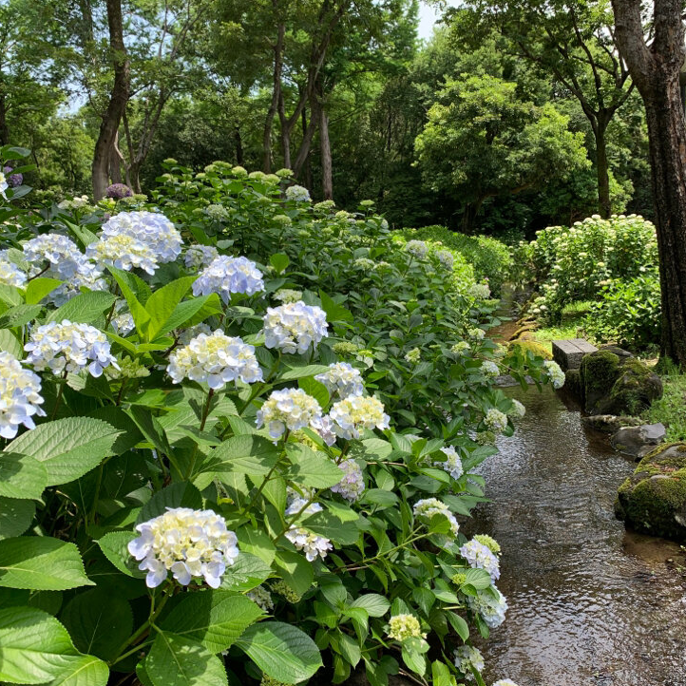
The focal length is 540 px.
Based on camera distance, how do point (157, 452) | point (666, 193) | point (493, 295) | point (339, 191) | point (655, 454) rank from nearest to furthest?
1. point (157, 452)
2. point (655, 454)
3. point (666, 193)
4. point (493, 295)
5. point (339, 191)

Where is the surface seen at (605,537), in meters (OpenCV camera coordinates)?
(1.61, 1.19, 3.33)

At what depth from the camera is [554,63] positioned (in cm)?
1403

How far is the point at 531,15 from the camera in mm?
12846

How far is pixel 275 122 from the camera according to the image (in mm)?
20976

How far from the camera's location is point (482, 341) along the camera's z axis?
3.10m

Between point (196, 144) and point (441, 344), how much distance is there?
24.7 m

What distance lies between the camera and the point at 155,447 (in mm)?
1021

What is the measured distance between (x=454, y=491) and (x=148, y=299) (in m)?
1.44

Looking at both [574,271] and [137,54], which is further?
[137,54]

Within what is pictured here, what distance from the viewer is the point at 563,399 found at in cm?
590

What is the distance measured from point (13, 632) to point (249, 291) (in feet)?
2.78

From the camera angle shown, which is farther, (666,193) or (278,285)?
(666,193)

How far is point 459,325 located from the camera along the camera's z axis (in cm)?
338

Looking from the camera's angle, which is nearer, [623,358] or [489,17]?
[623,358]

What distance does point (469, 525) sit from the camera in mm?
3441

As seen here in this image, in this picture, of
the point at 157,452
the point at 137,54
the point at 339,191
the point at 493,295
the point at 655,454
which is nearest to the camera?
the point at 157,452

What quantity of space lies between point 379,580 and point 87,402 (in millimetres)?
1076

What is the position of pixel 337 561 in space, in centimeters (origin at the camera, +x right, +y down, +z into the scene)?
(-1, 63, 157)

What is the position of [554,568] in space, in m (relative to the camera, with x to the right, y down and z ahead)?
(1.18, 1.26, 3.05)

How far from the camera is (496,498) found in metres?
3.80

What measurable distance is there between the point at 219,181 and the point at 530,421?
3.61 m

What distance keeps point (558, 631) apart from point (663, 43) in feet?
17.4
